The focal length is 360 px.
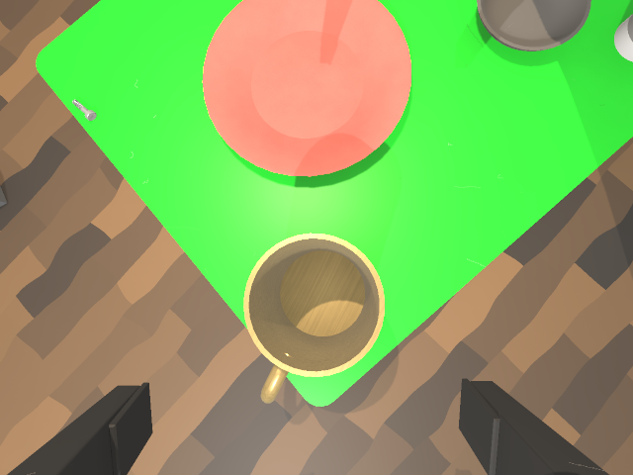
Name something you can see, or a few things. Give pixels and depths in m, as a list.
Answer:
- mug (313, 308): 0.308 m
- plate (307, 82): 0.328 m
- bolt (88, 113): 0.332 m
- bowl (533, 22): 0.321 m

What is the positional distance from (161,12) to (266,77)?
5.01 inches

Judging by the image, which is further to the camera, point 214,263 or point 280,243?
point 214,263

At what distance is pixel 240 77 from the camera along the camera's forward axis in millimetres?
328

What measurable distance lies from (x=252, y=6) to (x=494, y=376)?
0.38 m

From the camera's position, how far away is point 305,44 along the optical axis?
0.33m

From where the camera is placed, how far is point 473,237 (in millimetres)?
309

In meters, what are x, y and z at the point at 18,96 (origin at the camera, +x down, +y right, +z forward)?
(-0.138, -0.291, 0.350)

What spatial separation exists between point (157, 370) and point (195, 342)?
41 millimetres

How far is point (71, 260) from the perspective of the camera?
1.085 ft

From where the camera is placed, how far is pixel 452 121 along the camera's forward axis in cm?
32.0

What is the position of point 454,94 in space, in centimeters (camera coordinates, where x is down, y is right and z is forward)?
(-12.8, 12.4, 32.3)

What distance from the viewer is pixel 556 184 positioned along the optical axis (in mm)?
309

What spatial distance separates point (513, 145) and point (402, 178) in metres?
0.10

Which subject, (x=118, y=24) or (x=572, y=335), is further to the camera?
(x=118, y=24)

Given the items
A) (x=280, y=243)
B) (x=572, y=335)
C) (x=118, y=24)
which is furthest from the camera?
(x=118, y=24)

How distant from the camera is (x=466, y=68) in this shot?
324mm

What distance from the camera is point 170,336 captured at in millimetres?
318
